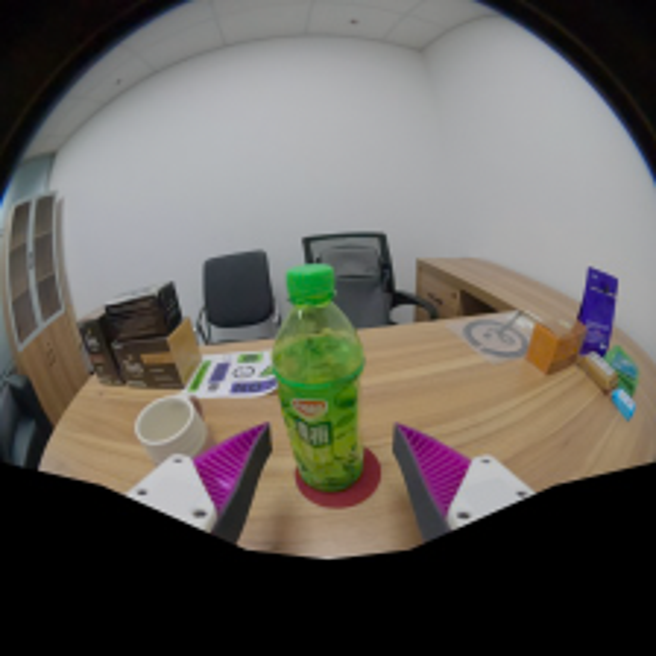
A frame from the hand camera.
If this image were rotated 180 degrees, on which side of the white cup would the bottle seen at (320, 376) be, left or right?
left
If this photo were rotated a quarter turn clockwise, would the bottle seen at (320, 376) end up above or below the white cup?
below
